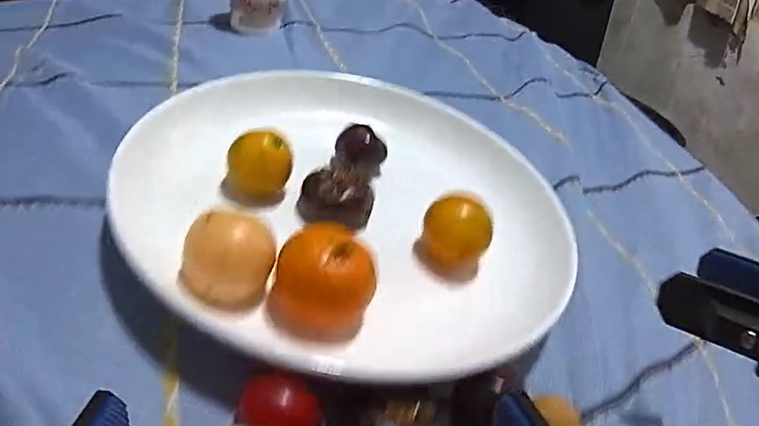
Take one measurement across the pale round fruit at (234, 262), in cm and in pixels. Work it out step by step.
Physical size ≈ 3.9 cm
Edges: (183, 248), (270, 272)
Size in pixels = √((270 − 183)² + (272 − 248)²) = 90 px
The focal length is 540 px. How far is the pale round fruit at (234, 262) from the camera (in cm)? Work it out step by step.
Depth = focal length × physical size / size in pixels = 540 × 3.9 / 90 = 23.4 cm
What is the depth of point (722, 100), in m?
1.189
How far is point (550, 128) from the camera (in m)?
0.429
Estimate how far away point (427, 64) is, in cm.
52.6
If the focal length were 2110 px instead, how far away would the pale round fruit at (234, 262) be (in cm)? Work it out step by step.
Depth = focal length × physical size / size in pixels = 2110 × 3.9 / 90 = 91.4 cm
